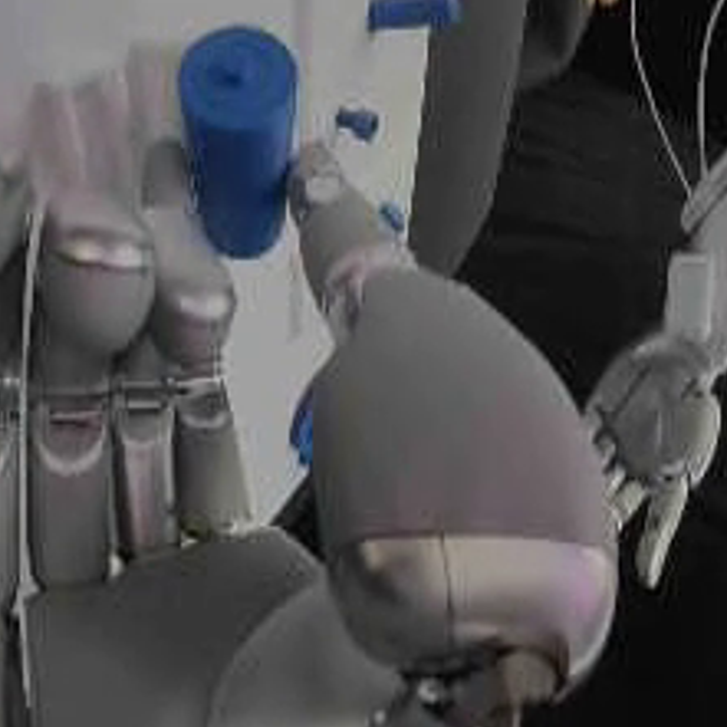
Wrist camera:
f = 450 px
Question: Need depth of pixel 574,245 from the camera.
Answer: I'd say 1.48 m.

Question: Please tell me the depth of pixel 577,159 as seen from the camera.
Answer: It's about 1.85 m away.

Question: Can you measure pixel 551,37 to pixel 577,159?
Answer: It comes to 0.80 m.

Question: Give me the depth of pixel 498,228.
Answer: Somewhere near 1.46 m.

